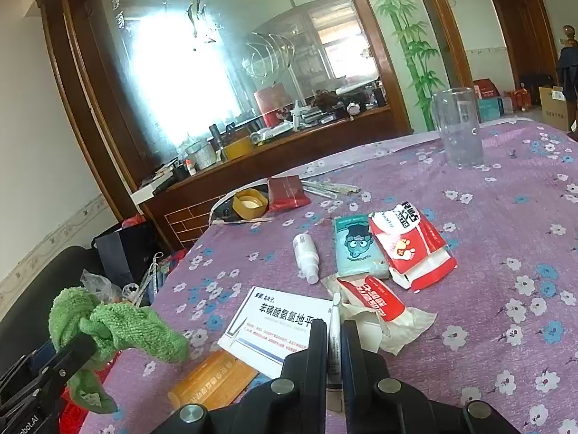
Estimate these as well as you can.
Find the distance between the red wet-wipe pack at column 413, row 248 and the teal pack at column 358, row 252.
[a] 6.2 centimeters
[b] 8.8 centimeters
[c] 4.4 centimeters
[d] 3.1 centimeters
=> a
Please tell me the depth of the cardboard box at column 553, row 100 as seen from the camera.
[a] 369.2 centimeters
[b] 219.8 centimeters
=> b
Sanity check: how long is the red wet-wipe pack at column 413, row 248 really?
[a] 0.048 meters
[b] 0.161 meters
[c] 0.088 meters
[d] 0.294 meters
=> c
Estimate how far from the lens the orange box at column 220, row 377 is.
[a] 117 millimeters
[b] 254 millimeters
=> b
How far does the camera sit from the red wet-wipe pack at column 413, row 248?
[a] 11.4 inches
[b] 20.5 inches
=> a
